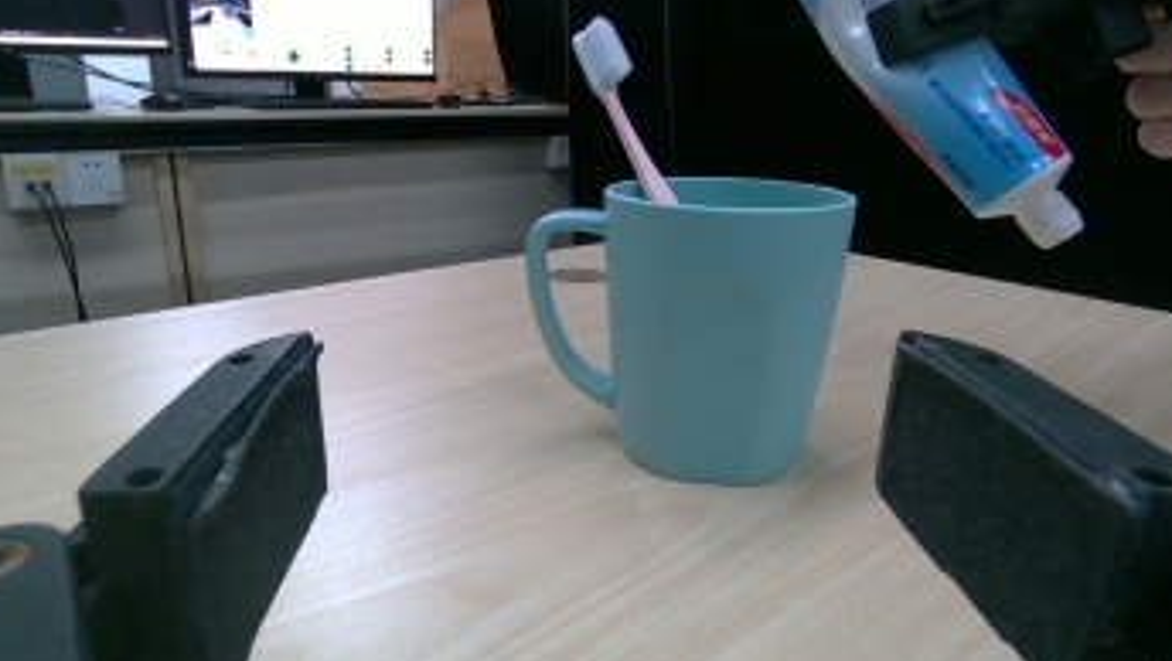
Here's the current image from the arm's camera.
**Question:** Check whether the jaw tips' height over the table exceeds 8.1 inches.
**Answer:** no

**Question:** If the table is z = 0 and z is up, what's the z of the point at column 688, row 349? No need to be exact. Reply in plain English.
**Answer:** Its height is 2 inches.

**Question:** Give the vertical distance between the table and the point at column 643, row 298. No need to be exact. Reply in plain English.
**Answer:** It's 3 inches up.

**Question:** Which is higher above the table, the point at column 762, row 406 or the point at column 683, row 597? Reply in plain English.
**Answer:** The point at column 762, row 406 is higher.

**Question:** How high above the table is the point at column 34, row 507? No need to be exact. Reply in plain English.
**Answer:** It's 0 inches up.

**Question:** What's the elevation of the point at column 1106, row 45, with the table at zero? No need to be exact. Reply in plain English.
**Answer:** Its height is 6 inches.

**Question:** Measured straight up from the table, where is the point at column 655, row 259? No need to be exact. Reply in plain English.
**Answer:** It's 3 inches up.

